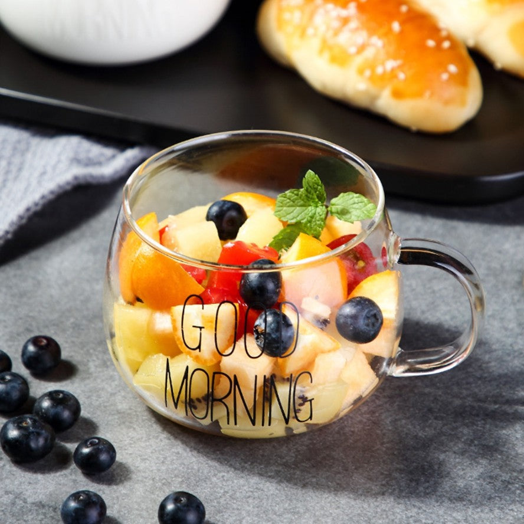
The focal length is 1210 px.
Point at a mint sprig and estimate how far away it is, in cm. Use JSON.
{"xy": [315, 210], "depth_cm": 43.5}
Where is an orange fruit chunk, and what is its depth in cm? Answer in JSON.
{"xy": [132, 254], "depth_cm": 41.7}
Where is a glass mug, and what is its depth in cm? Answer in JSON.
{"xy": [259, 334], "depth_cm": 39.6}
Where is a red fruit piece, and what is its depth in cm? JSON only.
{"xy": [356, 261], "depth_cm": 41.2}
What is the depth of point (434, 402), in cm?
45.6
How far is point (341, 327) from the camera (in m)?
0.401
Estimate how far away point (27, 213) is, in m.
0.556
